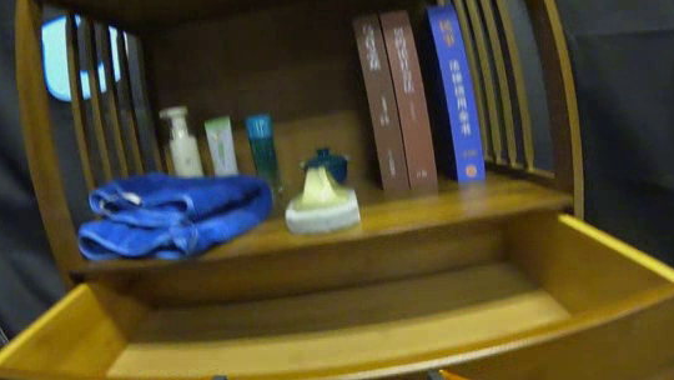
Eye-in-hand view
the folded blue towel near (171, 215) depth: 383 millimetres.
